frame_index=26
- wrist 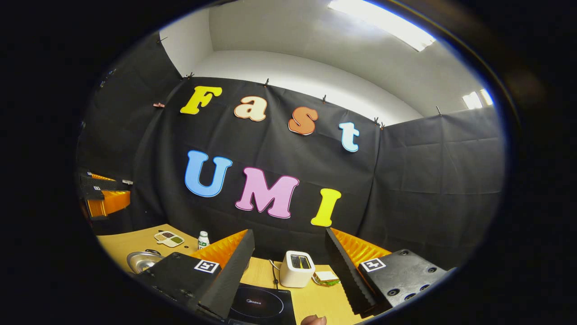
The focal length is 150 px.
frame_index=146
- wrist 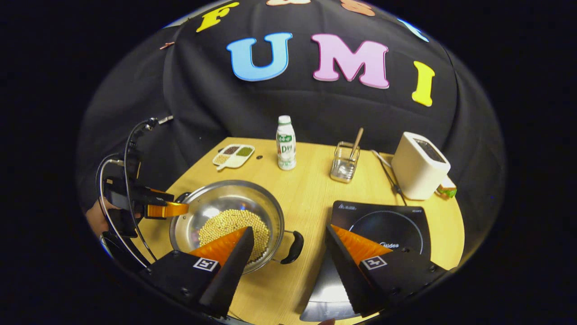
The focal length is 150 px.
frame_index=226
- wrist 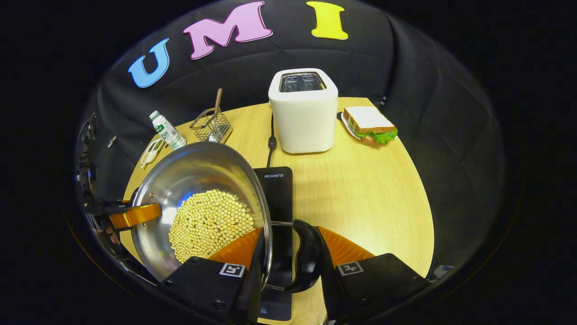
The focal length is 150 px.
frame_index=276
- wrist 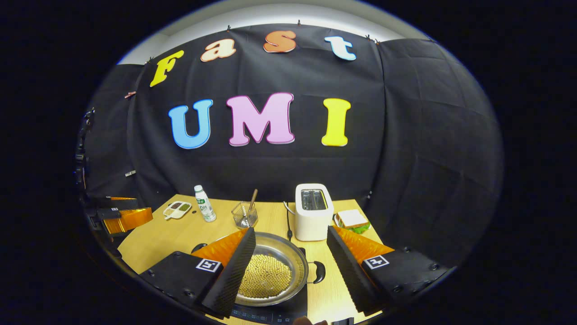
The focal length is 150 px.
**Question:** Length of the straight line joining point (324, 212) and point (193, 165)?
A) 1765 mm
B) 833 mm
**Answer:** B)

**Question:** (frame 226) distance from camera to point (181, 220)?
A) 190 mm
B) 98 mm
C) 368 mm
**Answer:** A)

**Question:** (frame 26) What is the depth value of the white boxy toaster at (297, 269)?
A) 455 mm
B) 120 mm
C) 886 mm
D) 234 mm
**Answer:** A)

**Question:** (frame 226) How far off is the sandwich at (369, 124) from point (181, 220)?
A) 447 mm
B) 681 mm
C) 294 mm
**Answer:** A)

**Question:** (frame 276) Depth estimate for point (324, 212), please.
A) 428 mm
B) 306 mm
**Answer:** A)

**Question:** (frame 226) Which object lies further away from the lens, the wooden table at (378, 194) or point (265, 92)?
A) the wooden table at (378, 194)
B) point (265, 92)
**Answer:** B)

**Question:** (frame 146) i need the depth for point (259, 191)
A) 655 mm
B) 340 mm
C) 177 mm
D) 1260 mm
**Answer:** B)

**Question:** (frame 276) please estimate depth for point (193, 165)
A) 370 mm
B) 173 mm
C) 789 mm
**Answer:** C)

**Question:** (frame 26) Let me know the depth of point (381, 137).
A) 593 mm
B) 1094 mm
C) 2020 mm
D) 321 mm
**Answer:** B)

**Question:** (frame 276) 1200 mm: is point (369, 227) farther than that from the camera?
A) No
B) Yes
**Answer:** A)

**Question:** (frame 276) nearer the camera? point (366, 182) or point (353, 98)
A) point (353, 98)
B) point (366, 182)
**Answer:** A)

